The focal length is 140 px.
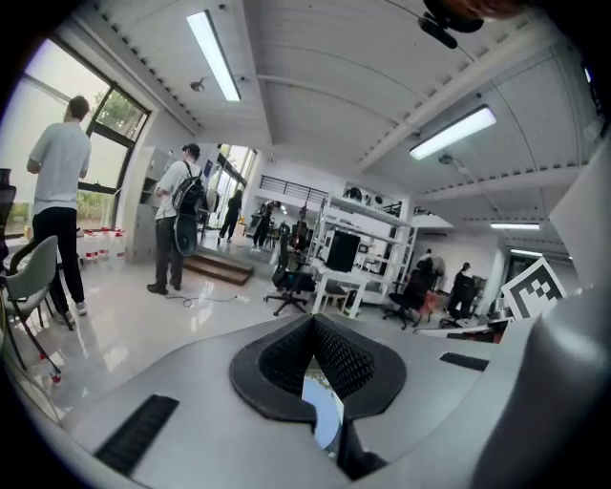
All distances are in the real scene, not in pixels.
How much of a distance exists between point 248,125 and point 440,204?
459.8cm

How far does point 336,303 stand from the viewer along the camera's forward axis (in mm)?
2377

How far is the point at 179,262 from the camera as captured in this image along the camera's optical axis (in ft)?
4.781

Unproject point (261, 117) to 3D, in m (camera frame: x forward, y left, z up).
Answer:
(1.751, 0.756, 1.947)

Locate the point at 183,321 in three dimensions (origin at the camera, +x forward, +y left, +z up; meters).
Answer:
(1.071, 1.260, -0.770)

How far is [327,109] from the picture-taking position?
156.9 cm

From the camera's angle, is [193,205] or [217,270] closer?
[193,205]

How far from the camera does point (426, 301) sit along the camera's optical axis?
2.125 meters

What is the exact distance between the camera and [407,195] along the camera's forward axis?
2979 millimetres

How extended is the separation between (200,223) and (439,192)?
19.828 ft

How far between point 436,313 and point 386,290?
165.0 centimetres

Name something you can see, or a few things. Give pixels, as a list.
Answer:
- plate (324, 414)

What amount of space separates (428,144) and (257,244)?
4.438 meters

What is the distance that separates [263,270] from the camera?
9.568 ft

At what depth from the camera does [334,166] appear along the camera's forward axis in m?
2.754

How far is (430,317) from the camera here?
2517mm
